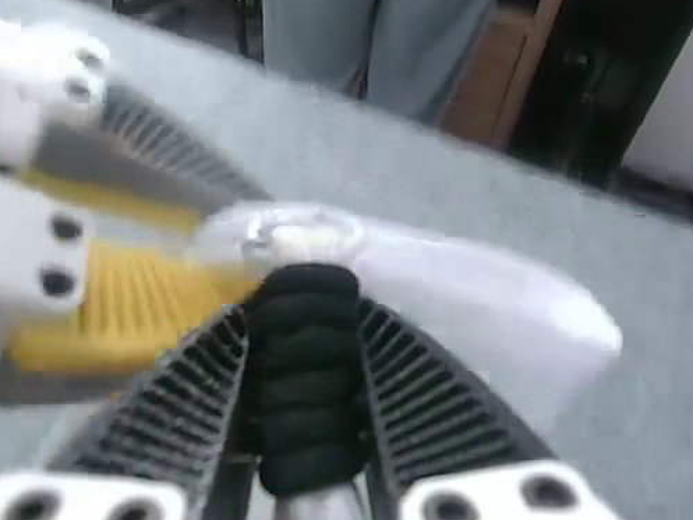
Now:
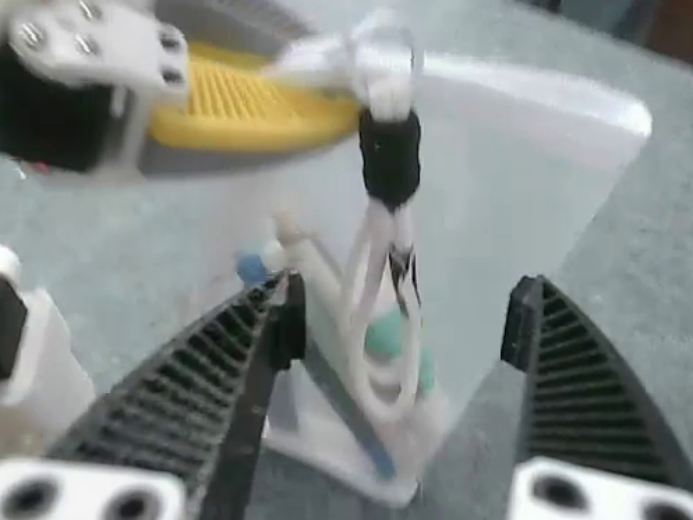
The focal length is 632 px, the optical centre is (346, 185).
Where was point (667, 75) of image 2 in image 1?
[466, 174]
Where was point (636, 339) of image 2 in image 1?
hidden
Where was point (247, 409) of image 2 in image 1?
on the gripper
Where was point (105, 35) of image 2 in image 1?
moved
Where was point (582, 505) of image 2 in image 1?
on the gripper
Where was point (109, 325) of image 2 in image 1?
out of view
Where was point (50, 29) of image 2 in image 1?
out of view
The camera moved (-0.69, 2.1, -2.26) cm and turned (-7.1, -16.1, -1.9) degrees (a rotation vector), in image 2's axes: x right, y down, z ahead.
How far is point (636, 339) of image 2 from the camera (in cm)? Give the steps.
Same point in image 1: hidden, so can't triangulate
Depth by eye ≈ 36.4 cm
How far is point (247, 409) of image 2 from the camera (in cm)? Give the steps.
Same point in image 1: it moves with the camera, so can't triangulate
Depth by eye ≈ 10.3 cm
